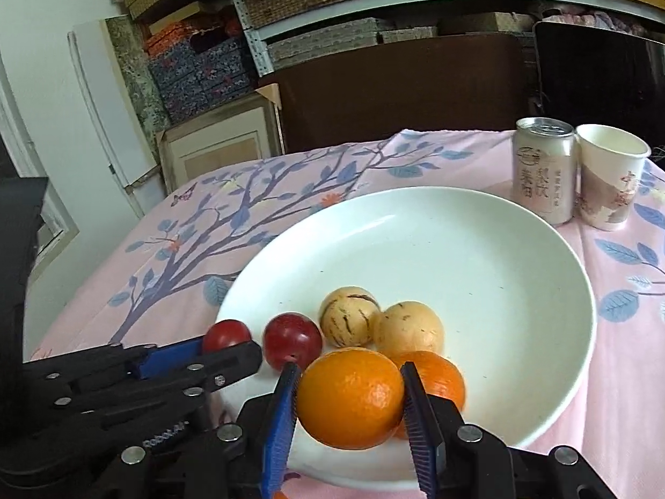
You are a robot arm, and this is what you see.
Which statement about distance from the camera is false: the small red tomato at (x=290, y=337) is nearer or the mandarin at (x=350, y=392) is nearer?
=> the small red tomato is nearer
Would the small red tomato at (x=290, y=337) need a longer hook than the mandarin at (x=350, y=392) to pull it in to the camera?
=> yes
